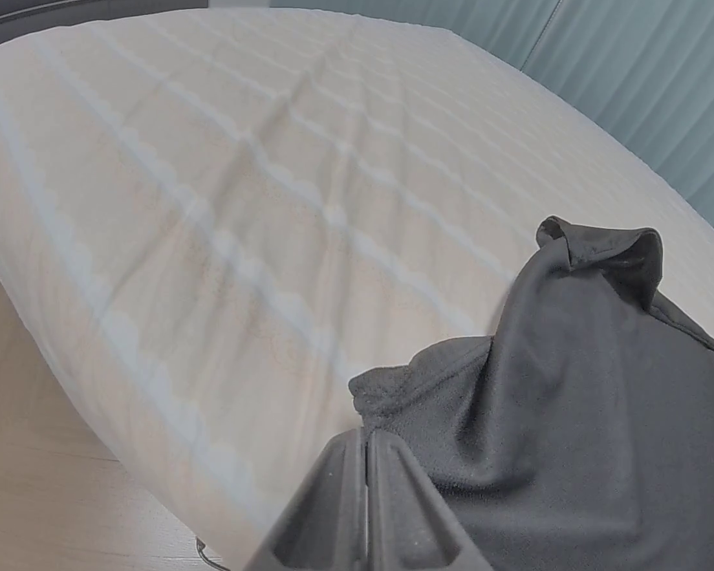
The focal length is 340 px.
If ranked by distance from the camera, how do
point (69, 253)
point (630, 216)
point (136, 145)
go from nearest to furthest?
point (69, 253)
point (136, 145)
point (630, 216)

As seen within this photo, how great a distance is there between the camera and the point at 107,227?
0.165m

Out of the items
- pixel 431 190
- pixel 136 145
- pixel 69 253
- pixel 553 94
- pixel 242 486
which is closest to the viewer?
pixel 242 486

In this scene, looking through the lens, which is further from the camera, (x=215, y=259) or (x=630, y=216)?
(x=630, y=216)

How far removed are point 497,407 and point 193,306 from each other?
15.8cm

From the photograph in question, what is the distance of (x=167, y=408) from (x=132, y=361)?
0.028 m

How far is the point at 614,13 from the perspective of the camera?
89.0 centimetres

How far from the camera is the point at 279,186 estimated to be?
0.228 metres

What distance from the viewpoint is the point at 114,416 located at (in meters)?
0.133

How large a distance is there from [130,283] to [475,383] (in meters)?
0.188

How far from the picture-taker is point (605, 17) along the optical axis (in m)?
0.920

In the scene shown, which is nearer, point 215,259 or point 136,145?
point 215,259

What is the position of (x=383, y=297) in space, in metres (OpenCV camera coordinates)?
(0.015, 0.007, 0.199)

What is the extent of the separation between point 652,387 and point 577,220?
0.718 feet

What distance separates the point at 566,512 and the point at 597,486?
0.032m

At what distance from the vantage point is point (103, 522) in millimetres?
349

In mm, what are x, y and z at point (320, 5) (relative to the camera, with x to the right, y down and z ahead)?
(-224, -1635, 1583)

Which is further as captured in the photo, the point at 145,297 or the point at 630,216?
the point at 630,216

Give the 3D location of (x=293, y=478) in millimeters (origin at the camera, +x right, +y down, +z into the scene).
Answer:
(-27, 81, 130)

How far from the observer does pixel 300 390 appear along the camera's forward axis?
0.153 metres

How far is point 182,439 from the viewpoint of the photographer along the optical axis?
0.421 feet

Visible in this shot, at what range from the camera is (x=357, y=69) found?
0.420 metres

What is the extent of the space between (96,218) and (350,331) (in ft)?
0.537
